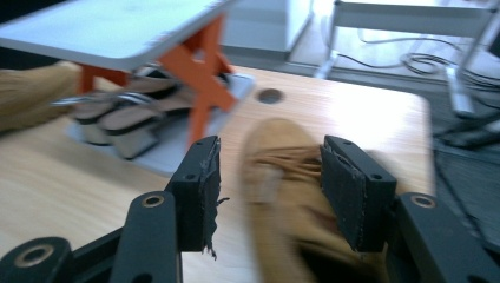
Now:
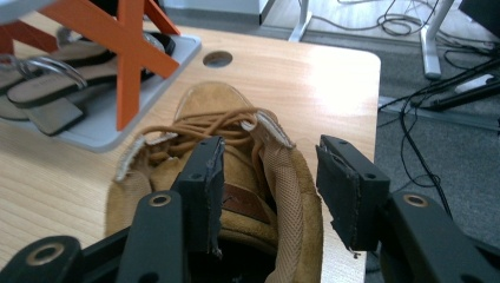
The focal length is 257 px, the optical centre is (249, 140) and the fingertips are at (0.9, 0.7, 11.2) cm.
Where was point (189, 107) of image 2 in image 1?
[263, 141]
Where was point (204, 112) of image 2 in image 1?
[280, 146]
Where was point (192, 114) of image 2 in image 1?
[270, 148]
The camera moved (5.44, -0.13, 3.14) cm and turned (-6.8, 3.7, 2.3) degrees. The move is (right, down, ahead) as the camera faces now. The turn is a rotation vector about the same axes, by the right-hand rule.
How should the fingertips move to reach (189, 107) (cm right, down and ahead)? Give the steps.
Match in image 1: (263, 141)
Lens distortion: small
Without the rotation = (263, 141) rotated by (6.8, -3.7, -2.3) degrees = (246, 110)
Parallax in x = 246 - 189 = 57 px
Pixels from centre = 246 - 249 = -3 px
Depth = (focal length * move right - pixels from centre * move ahead) / parallax = (257 * 5.44 - (-3) * 3.14) / 57 = (1398.08 - (-9.42)) / 57 = 1407.5 / 57 = 24.7 cm
Right of the camera = (x - centre x) * depth / focal length = (189 - 249) * 24.7 / 257 = -5.8 cm
Down from the camera = (y - centre y) * depth / focal length = (107 - 140) * 24.7 / 257 = -3.2 cm
Offset = (right, down, depth) - fingertips = (-5.8, -3.2, 24.7) - (0.9, 0.7, 11.2) = (-6.7, -3.9, 13.5) cm
Is that point where the fingertips would close? no
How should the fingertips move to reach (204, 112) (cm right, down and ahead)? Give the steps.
Match in image 1: (280, 146)
Lens distortion: small
Without the rotation = (280, 146) rotated by (6.8, -3.7, -2.3) degrees = (263, 115)
Parallax in x = 263 - 204 = 59 px
Pixels from centre = 263 - 249 = 14 px
Depth = (focal length * move right - pixels from centre * move ahead) / parallax = (257 * 5.44 - 14 * 3.14) / 59 = (1398.08 - 43.96) / 59 = 1354.12 / 59 = 23.0 cm
Right of the camera = (x - centre x) * depth / focal length = (204 - 249) * 23.0 / 257 = -4.0 cm
Down from the camera = (y - centre y) * depth / focal length = (112 - 140) * 23.0 / 257 = -2.5 cm
Offset = (right, down, depth) - fingertips = (-4.0, -2.5, 23.0) - (0.9, 0.7, 11.2) = (-4.9, -3.2, 11.8) cm
Is that point where the fingertips would close? no
